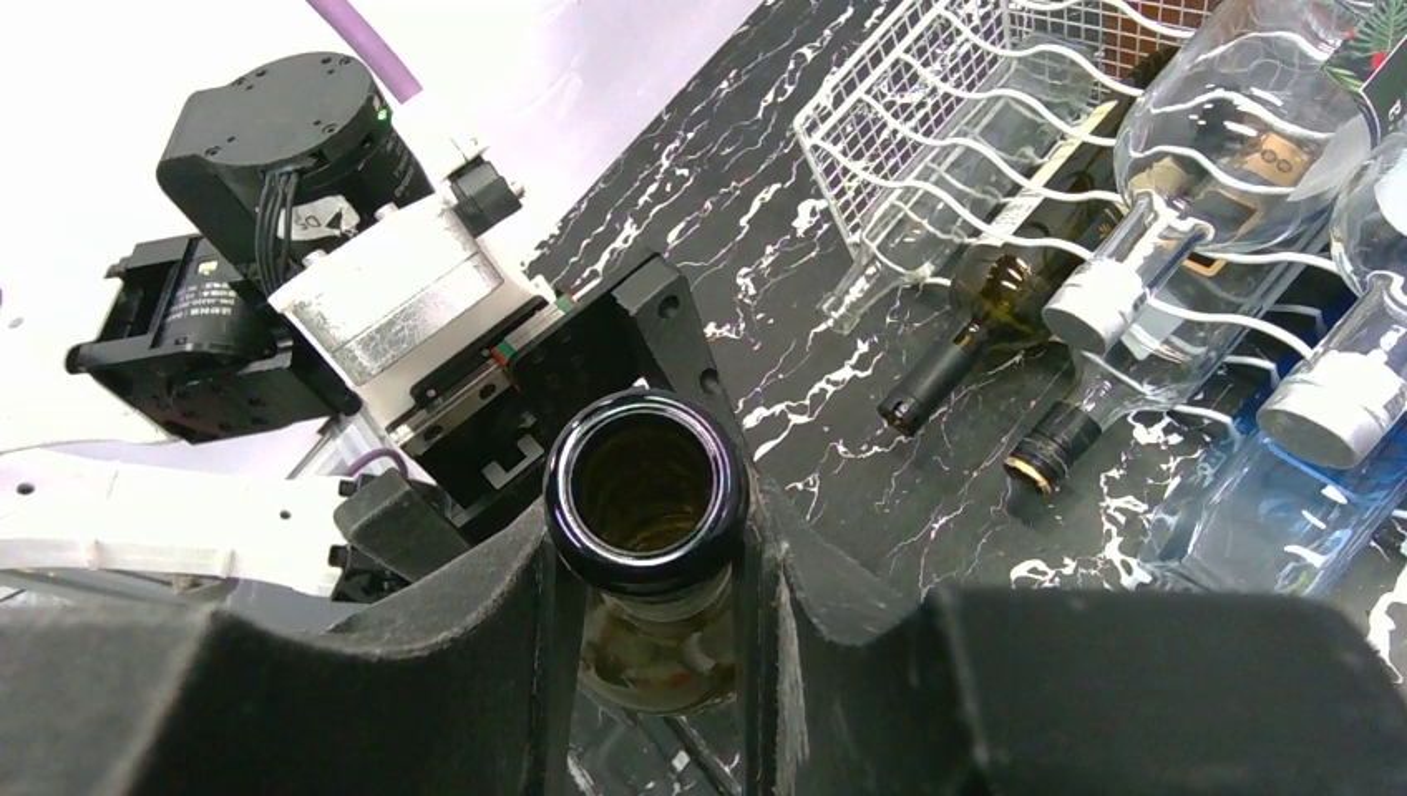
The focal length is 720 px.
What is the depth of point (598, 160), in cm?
77.3
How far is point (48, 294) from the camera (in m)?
0.28
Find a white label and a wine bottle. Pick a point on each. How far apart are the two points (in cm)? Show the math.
White label: at (324, 219), depth: about 21.7 cm
Wine bottle: at (647, 493), depth: about 14.0 cm
Difference in the image plane: about 12.8 cm
Depth difference = 21.7 - 14.0 = 7.7 cm
Total distance = sqrt(difference in the image plane^2 + depth difference^2) = sqrt(12.8^2 + 7.7^2) = 14.9 cm
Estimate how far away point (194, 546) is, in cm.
40.5
